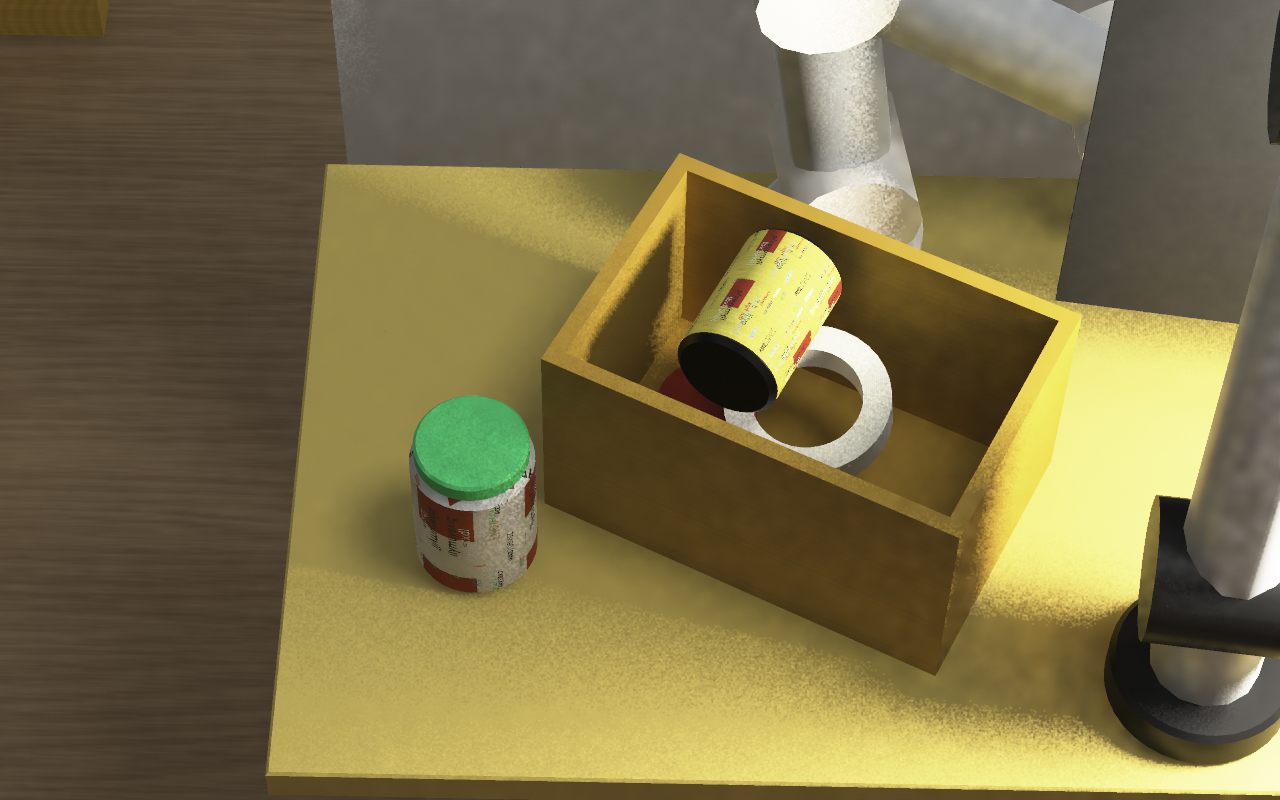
Question: Estimate the distance between the camera and the can at 760,320. Report lengths in m. A rough figure will do. Use a full sentence.
Answer: In this image, the depth of the can at 760,320 is roughly 2.0 m.

Question: What depth would a depth sensor at the camera report for the jar at 474,494? Report lengths in m. A rough figure will do. Use a full sentence.
Answer: The jar at 474,494 lies at roughly 2.0 m from the camera.

Question: For this photo, is pixel 220,430 or pixel 698,441 closer to the camera? Use a full sentence.
Answer: Of pixel 220,430 and pixel 698,441, the camera is closer to pixel 698,441.

